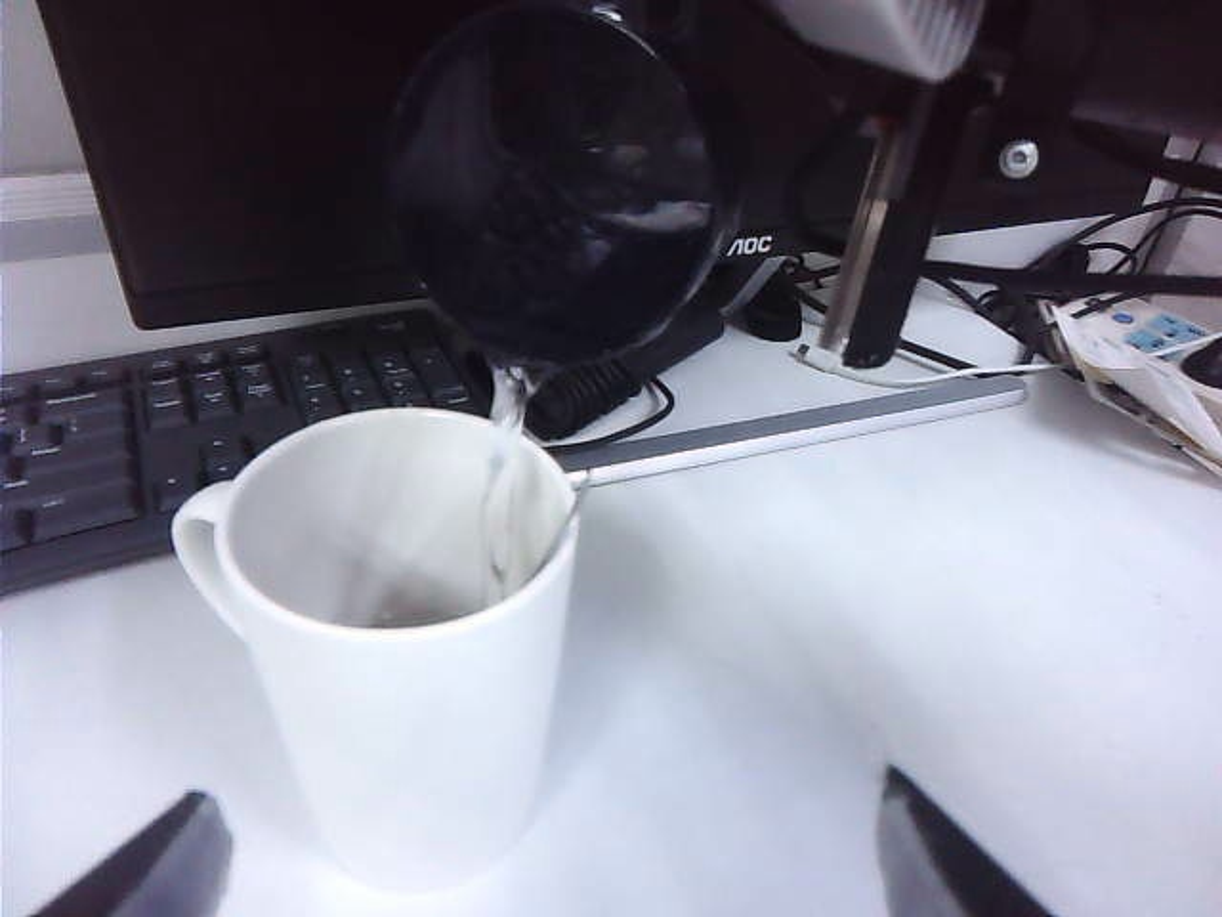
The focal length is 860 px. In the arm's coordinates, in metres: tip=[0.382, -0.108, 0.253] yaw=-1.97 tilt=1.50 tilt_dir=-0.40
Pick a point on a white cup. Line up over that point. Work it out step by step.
White cup: at (413, 717)
Where the gripper would land: below the image
Offset right in the image ~ -0.035 m
Offset up in the image ~ 0.074 m
Image right, in the arm's axes = (cos(yaw), sin(yaw)) = (cos(-1.97), sin(-1.97)) = (-0.389, -0.921)
Image up, in the arm's axes = (-sin(yaw), cos(yaw)) = (0.921, -0.389)
Move = offset right * image right + offset up * image up = -0.035 * (-0.389, -0.921) + 0.074 * (0.921, -0.389) = (0.082, 0.003) m
Target = tip + move = (0.382, -0.108) + (0.082, 0.003) = (0.464, -0.105) m
Length of the move = sqrt(0.082**2 + 0.003**2) = 0.082 m
Lined up before the move (within 0.02 m)? 0.082 >= 0.02, so no
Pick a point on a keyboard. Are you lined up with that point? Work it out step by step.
Keyboard: at (107, 440)
Where the gripper would land: below the image
Offset right in the image ~ -0.207 m
Offset up in the image ~ 0.254 m
Image right, in the arm's axes = (cos(yaw), sin(yaw)) = (cos(-1.97), sin(-1.97)) = (-0.389, -0.921)
Image up, in the arm's axes = (-sin(yaw), cos(yaw)) = (0.921, -0.389)
Move = offset right * image right + offset up * image up = -0.207 * (-0.389, -0.921) + 0.254 * (0.921, -0.389) = (0.314, 0.092) m
Target = tip + move = (0.382, -0.108) + (0.314, 0.092) = (0.696, -0.016) m
Length of the move = sqrt(0.314**2 + 0.092**2) = 0.327 m
Lined up (within 0.02 m)? 0.327 >= 0.02, so no
